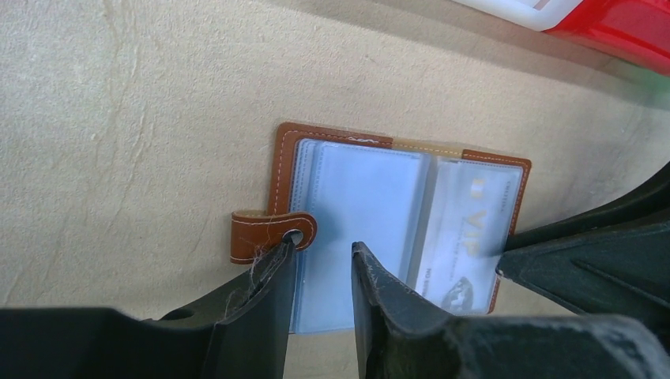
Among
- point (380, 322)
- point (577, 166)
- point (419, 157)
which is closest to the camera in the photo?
point (380, 322)

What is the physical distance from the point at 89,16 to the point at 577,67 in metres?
0.255

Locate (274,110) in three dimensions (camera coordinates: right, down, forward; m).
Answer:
(-0.028, -0.035, 0.147)

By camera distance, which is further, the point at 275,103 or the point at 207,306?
the point at 275,103

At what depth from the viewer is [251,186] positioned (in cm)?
15.0

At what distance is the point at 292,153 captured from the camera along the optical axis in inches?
5.97

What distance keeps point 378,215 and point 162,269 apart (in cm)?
10.2

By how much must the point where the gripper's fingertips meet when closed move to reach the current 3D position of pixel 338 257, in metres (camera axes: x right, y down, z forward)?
(0.007, 0.007, 0.023)

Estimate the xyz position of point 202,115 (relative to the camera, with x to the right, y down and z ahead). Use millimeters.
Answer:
(-55, -31, 136)

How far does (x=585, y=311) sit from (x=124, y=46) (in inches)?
9.43

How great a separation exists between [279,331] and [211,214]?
6.5 centimetres

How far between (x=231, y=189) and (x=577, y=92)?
221 mm

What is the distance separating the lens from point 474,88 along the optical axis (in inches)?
7.27

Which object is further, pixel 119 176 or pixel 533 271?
pixel 533 271

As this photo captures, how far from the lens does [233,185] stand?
5.79 inches

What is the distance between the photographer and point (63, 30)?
11.4cm

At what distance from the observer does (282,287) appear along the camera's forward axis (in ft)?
0.353

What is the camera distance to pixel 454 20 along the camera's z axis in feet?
0.559

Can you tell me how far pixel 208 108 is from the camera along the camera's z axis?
13.6 centimetres

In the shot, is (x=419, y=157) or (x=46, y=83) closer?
(x=46, y=83)

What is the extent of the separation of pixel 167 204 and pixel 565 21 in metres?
0.192

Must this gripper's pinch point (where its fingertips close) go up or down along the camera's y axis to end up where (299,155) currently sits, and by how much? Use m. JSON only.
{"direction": "up", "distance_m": 0.041}

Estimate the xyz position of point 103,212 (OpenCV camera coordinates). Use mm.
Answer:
(-92, 8, 130)

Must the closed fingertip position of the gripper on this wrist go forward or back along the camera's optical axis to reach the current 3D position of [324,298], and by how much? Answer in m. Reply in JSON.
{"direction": "forward", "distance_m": 0.026}

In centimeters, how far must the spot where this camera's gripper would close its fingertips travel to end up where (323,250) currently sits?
1.9

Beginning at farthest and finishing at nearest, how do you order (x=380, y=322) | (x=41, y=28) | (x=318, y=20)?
(x=318, y=20) → (x=41, y=28) → (x=380, y=322)

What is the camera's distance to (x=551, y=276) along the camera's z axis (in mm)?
178
